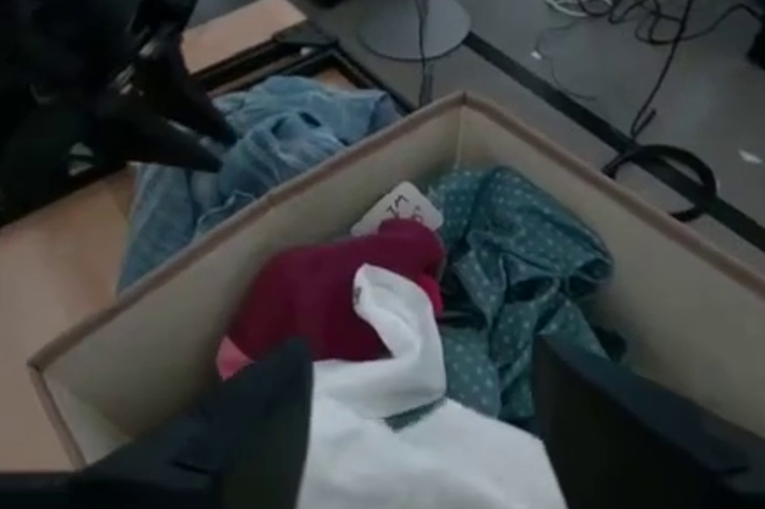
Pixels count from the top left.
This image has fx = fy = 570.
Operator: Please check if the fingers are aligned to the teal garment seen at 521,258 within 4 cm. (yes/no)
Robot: No
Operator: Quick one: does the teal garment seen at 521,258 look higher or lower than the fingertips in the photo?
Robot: Higher
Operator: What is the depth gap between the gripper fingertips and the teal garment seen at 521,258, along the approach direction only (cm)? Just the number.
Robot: 22.0
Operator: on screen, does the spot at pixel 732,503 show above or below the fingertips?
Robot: Below
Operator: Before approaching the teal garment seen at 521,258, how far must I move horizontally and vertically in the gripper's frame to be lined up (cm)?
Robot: 8.0 to the right; 6.2 down
